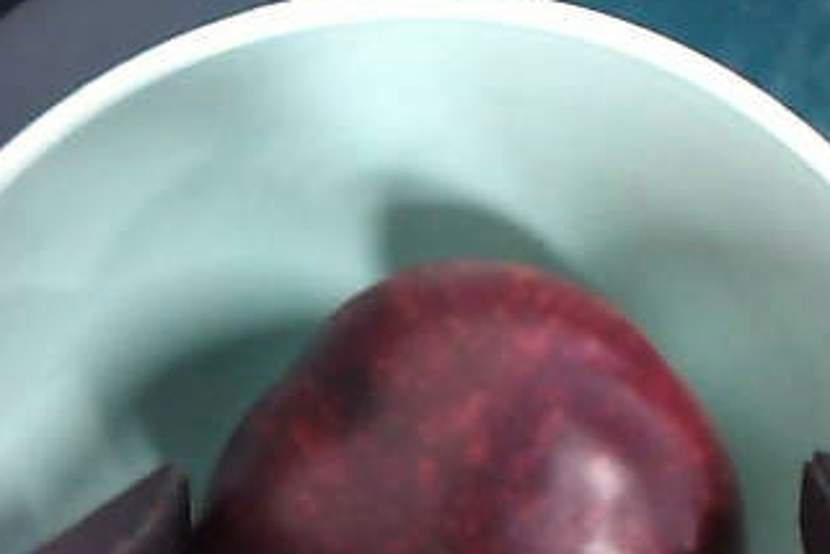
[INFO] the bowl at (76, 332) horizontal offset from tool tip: Left: 52 mm.
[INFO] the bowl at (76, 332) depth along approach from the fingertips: 23 mm.
